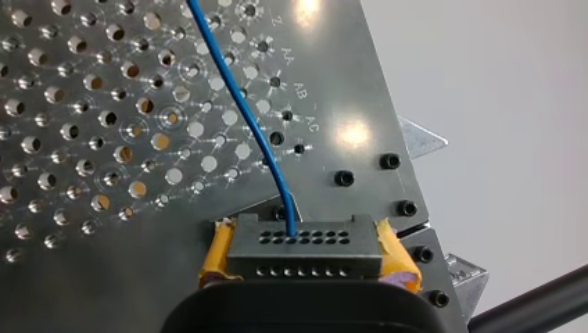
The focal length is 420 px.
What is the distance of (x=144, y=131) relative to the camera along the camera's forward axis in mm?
223

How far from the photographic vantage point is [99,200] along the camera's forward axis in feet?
0.73

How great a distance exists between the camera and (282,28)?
232 mm

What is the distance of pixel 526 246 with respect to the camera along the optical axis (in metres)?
0.30

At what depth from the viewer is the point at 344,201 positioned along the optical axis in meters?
0.24

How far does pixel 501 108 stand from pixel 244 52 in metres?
0.18

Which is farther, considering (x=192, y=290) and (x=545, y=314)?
(x=545, y=314)

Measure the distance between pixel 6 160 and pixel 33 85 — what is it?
0.04 metres

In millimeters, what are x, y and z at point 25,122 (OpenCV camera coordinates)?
(-138, -28, 214)

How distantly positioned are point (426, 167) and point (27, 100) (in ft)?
0.77

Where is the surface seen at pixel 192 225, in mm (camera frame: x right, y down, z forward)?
(-57, 26, 231)

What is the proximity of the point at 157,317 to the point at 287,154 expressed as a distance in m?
0.12

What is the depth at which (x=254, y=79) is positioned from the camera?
23.1 cm

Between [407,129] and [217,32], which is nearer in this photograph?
[217,32]

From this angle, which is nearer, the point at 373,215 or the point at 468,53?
the point at 373,215

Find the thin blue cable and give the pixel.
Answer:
(239,103)

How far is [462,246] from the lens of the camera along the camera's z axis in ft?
0.97

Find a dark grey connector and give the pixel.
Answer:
(304, 249)

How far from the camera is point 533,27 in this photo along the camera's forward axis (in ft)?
0.92
